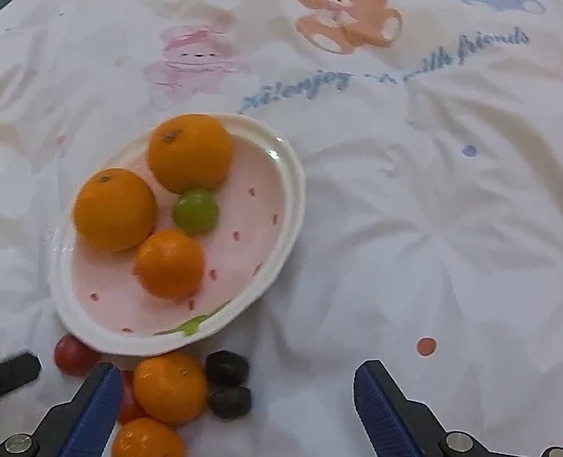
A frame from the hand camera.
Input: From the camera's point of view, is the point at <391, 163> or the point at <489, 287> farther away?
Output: the point at <391, 163>
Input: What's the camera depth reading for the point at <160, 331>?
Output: about 21.5 cm
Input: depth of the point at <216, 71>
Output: about 35.1 cm
